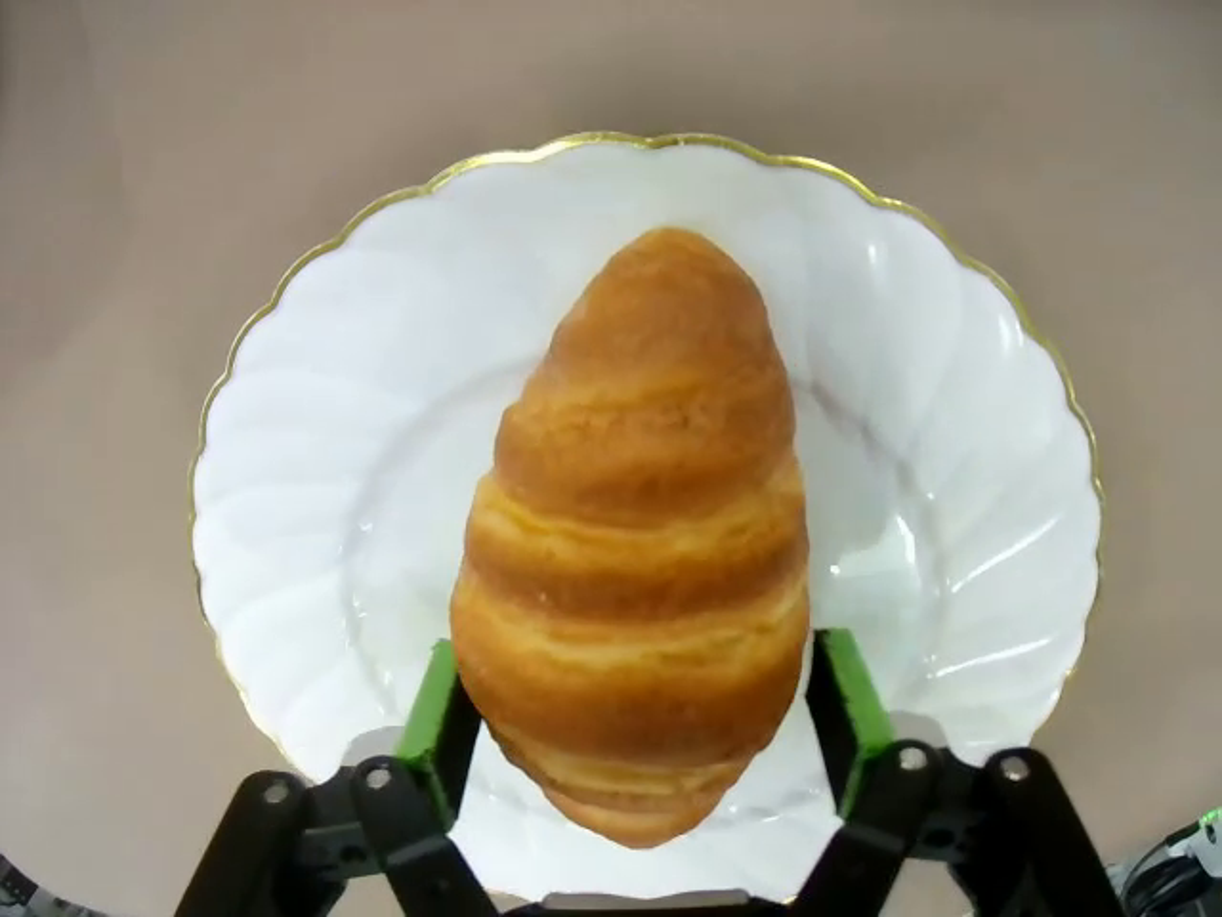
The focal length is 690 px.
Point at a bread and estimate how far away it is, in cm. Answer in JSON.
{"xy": [631, 610], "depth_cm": 10.3}
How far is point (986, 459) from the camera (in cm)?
12.4
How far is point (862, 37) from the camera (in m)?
0.10
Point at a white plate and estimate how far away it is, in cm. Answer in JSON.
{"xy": [354, 409], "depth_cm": 12.3}
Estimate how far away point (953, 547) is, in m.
0.14
